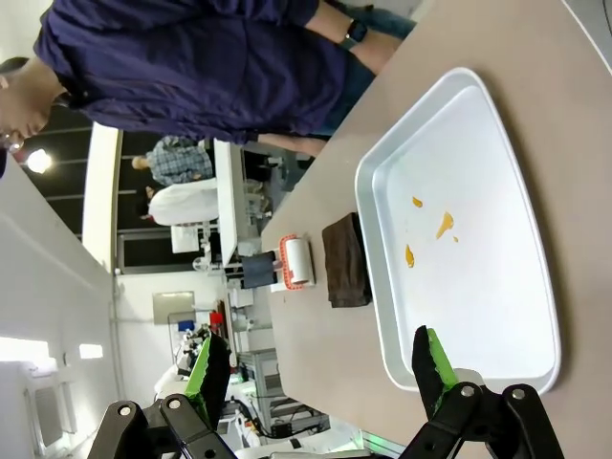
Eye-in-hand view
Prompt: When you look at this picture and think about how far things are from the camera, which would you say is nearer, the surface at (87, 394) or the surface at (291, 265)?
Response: surface at (291, 265)

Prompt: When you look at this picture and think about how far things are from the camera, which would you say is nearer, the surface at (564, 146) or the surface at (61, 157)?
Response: surface at (564, 146)

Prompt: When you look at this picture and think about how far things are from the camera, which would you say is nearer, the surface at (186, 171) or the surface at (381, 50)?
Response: surface at (381, 50)

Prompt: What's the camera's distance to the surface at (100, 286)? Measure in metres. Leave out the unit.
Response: 4.62

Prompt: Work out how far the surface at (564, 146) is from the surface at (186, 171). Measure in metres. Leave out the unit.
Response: 3.84

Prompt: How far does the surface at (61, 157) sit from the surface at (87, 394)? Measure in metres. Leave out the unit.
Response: 4.03

